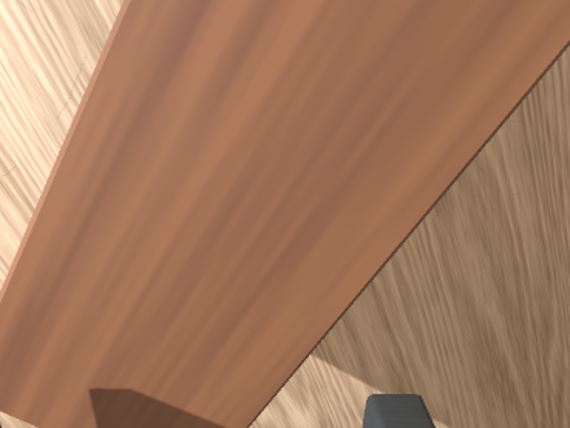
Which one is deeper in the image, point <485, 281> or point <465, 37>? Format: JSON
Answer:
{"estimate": "point <485, 281>"}
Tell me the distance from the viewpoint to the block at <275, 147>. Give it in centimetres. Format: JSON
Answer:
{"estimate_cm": 8.7}
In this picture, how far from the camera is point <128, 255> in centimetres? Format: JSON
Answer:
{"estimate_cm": 9.4}
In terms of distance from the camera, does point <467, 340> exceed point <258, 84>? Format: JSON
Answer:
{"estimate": true}
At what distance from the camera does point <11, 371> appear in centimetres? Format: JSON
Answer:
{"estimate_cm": 10.3}
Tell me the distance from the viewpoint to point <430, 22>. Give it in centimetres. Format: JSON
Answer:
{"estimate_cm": 8.1}
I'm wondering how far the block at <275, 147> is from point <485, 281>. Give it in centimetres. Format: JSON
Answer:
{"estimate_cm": 13.9}
